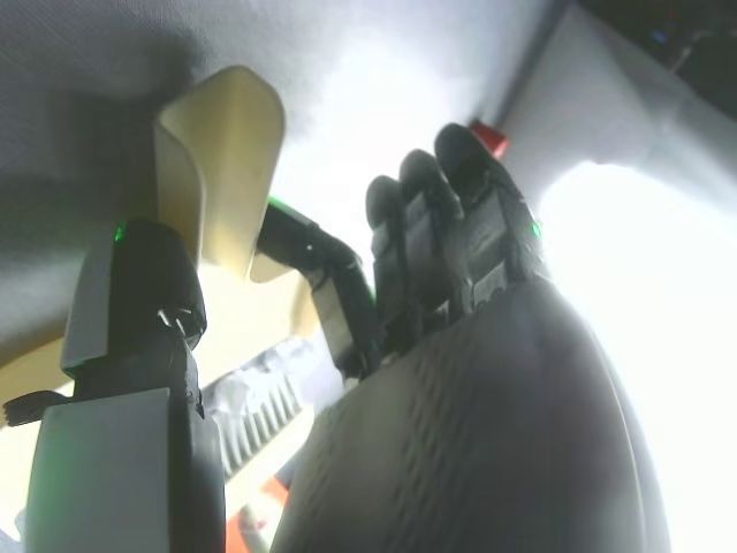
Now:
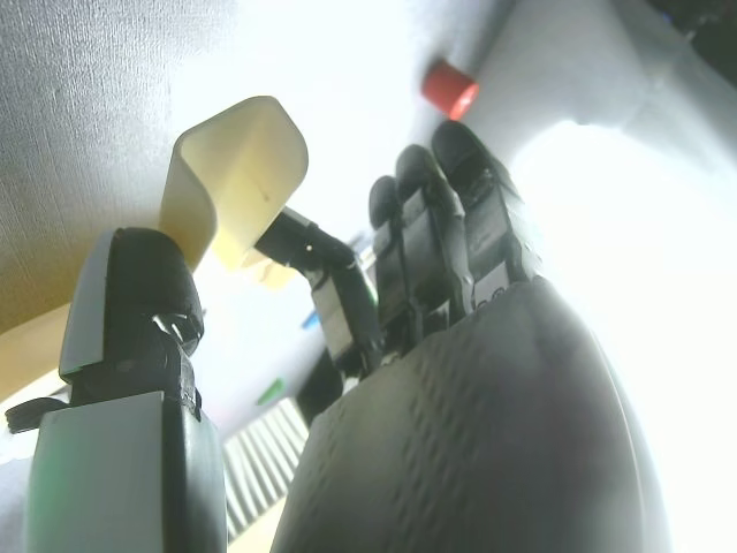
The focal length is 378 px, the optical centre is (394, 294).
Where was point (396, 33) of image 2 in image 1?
[445, 110]
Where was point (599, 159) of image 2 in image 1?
[618, 192]
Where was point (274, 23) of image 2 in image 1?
[368, 123]
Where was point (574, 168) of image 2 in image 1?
[596, 201]
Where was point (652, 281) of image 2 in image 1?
[677, 296]
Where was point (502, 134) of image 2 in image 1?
[530, 177]
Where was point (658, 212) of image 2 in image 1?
[676, 234]
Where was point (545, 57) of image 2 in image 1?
[563, 109]
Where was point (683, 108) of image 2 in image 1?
[690, 145]
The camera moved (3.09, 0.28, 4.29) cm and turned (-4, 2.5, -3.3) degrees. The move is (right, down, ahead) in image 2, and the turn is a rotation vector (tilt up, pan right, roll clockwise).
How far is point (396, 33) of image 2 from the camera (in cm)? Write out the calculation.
Match in image 1: (445, 110)
Lens distortion: small
Without the rotation = (445, 110) rotated by (4, -2.5, 3.3) degrees = (441, 80)
Shift in y = 80 - 33 = 47 px
Pixels from centre = 80 - 294 = -214 px
Depth = (focal length * move down - pixels from centre * move ahead) / shift = (378 * 0.28 - (-214) * 4.29) / 47 = (105.84 - (-918.06)) / 47 = 1023.9 / 47 = 21.8 cm
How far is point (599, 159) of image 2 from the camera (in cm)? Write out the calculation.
Match in image 1: (618, 192)
Lens distortion: small
Without the rotation = (618, 192) rotated by (4, -2.5, 3.3) degrees = (607, 179)
Shift in y = 179 - 159 = 20 px
Pixels from centre = 179 - 294 = -115 px
Depth = (focal length * move down - pixels from centre * move ahead) / shift = (378 * 0.28 - (-115) * 4.29) / 20 = (105.84 - (-493.35)) / 20 = 599.19 / 20 = 30.0 cm
